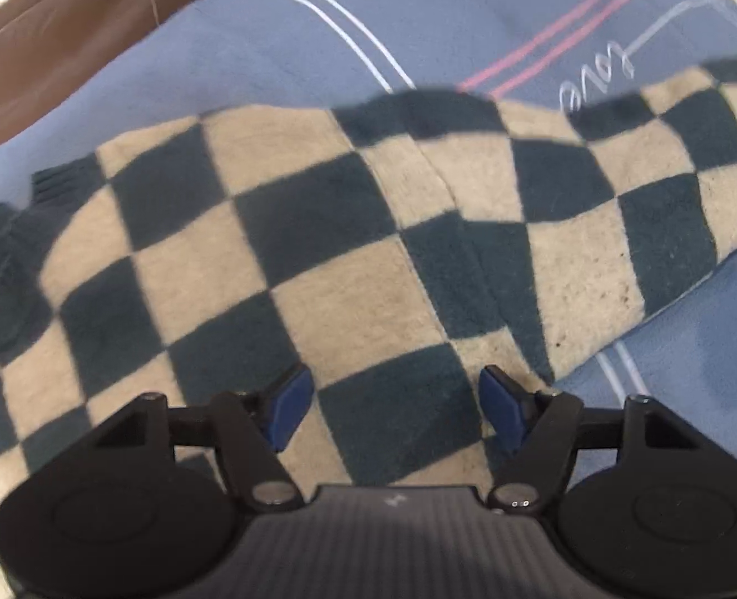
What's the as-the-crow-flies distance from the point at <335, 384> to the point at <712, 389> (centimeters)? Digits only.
19.8
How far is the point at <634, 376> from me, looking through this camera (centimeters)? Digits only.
16.6
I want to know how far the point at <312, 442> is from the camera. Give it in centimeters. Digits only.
14.6
